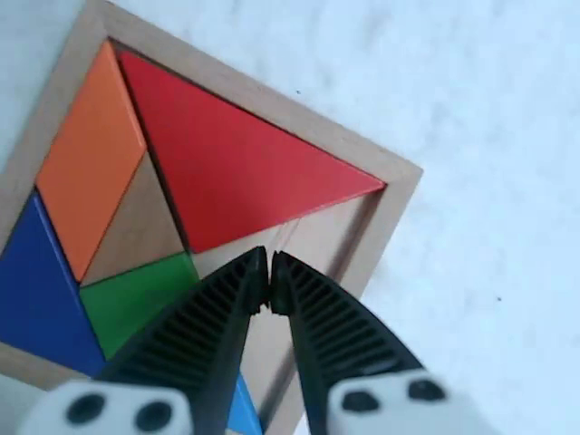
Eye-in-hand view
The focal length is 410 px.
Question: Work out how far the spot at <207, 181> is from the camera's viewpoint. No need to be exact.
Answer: 6 in

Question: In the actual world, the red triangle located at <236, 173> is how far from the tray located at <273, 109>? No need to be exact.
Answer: 1 in

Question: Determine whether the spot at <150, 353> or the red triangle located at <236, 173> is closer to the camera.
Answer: the spot at <150, 353>

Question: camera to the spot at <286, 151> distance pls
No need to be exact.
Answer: 6 in

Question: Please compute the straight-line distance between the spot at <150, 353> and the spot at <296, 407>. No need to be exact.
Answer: 3 in

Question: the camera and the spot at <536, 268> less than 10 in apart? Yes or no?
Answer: yes

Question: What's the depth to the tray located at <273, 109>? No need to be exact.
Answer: 6 in

